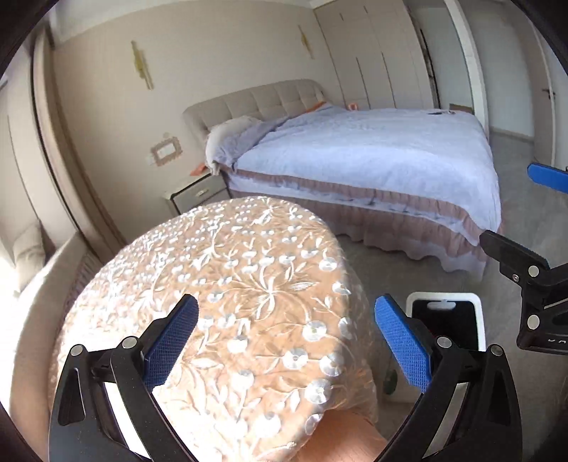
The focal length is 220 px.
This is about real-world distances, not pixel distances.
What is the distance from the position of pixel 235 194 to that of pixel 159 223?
2.560ft

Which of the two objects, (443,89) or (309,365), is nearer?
(309,365)

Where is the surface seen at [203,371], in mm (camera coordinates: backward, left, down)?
(-203, 93, 150)

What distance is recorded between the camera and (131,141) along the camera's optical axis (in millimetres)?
1406

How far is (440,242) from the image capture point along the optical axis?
71.8 cm

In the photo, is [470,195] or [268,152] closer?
[470,195]

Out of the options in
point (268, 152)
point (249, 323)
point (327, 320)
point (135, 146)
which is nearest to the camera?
point (327, 320)

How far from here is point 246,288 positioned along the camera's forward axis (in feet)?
0.982

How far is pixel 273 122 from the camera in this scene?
1776mm

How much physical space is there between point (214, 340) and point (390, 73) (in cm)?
355.6

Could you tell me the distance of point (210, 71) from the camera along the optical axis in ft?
5.388

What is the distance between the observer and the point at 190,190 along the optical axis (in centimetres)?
154.4

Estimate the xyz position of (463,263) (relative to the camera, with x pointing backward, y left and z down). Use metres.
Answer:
(-0.666, -0.721, 0.100)

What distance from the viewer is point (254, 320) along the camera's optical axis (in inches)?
9.76

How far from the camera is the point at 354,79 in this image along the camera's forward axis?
2651mm

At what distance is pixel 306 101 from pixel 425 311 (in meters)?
2.724

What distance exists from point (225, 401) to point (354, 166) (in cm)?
89.2
